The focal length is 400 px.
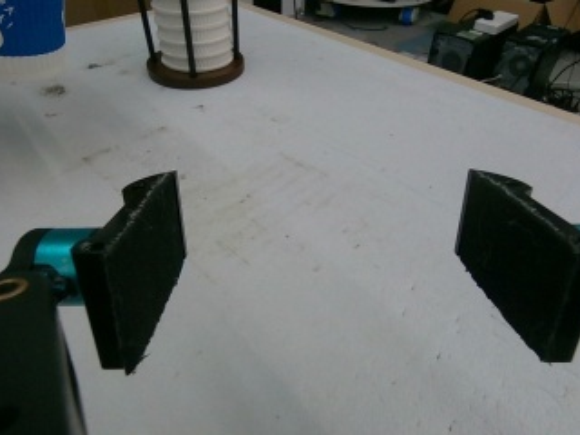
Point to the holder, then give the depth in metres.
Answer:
(194, 67), 0.402 metres

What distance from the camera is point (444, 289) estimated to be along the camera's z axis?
8.85 inches

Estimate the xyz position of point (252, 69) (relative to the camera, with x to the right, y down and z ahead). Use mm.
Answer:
(-42, -169, 450)

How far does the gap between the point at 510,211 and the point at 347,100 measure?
0.330 metres

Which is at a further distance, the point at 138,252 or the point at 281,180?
the point at 281,180

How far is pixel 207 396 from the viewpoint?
0.178 meters

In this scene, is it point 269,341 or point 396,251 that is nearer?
point 269,341

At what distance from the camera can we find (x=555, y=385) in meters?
0.184

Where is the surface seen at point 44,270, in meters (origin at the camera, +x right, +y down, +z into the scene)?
(-0.048, 0.011, 0.077)

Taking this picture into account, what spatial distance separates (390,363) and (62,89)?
1.336ft

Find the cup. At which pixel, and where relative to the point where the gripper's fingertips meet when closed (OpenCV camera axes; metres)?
(6,35), offset (-0.165, -0.107, 0.103)

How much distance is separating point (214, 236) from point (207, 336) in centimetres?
7.1

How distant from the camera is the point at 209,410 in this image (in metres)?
0.173

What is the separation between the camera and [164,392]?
179 mm

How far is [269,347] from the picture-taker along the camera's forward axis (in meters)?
0.196

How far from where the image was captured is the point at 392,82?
0.431 metres

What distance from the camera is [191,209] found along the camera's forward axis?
10.65 inches

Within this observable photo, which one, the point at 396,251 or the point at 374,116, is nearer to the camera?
the point at 396,251

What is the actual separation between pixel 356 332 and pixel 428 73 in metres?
0.359
